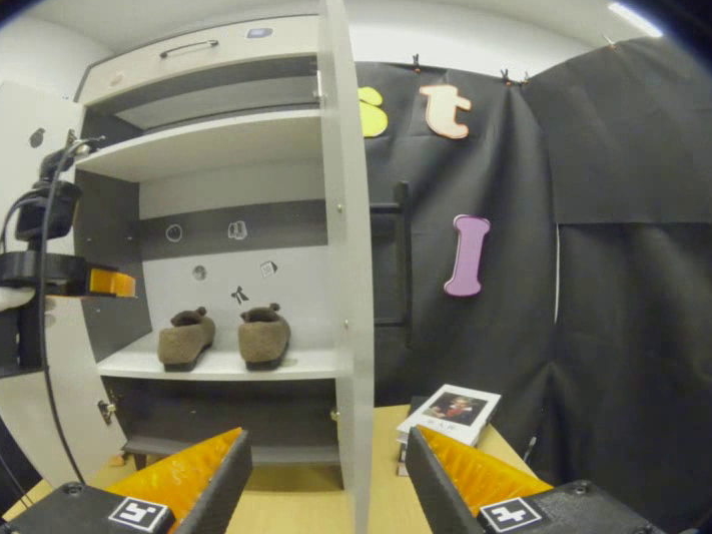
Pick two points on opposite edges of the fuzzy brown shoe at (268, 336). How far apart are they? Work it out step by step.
Physical size ≈ 8.6 cm
Edges: (238, 336), (288, 336)
Size in pixels = 288 - 238 = 50 px
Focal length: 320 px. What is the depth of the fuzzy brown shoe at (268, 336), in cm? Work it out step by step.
Depth = focal length × physical size / size in pixels = 320 × 8.6 / 50 = 55.0 cm
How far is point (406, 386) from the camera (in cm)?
103.4
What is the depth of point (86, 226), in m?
0.47
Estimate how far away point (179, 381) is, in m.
0.79
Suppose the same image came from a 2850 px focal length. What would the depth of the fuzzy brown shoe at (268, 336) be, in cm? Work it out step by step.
Depth = focal length × physical size / size in pixels = 2850 × 8.6 / 50 = 490.2 cm
